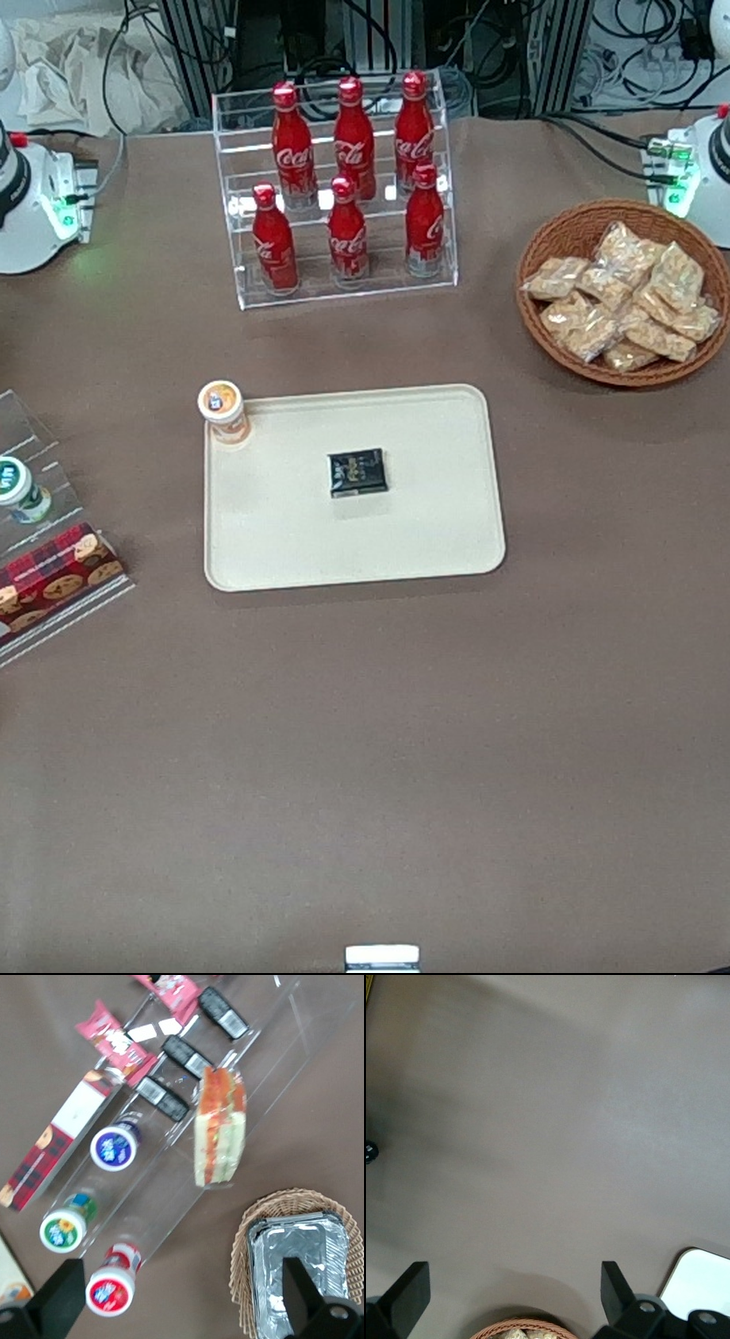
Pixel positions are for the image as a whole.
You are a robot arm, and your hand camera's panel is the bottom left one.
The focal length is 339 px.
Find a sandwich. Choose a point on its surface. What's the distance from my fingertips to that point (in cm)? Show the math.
Where the fingertips would meet: at (186, 1261), depth ≈ 15.5 cm
Sandwich: at (218, 1128), depth ≈ 33.9 cm
Forward = object depth − fingertip depth = 33.9 − 15.5 = 18.4 cm
Right of the fingertips ≈ 2.0 cm
Down from the fingertips ≈ -7.0 cm
Straight-line distance = √(forward² + right² + down²) = √(18.4² + 2.0² + (-7.0)²) = 19.8 cm
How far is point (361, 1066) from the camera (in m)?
0.580
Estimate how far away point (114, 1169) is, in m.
0.423
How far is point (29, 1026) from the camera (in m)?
0.550
